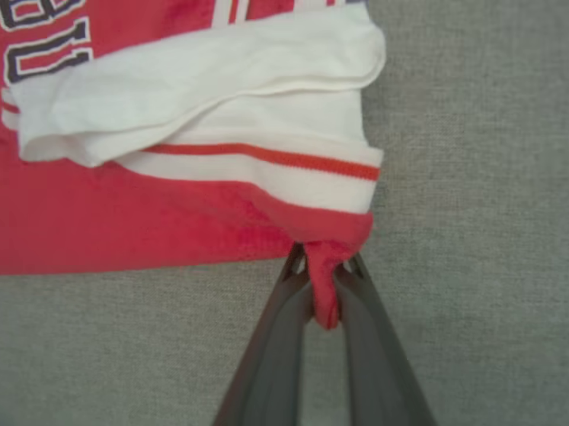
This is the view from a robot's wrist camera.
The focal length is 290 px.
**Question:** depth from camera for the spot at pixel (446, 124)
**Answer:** About 11.1 cm

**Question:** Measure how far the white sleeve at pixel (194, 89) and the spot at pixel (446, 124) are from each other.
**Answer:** About 9.6 cm

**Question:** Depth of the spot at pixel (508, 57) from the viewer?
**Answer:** About 10.7 cm

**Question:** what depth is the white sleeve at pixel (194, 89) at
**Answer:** About 10.1 cm

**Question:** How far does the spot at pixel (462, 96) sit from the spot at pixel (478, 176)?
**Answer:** About 3.3 cm

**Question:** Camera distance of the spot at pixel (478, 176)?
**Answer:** About 10.7 cm

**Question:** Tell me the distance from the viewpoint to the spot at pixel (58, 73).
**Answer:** About 11.6 cm

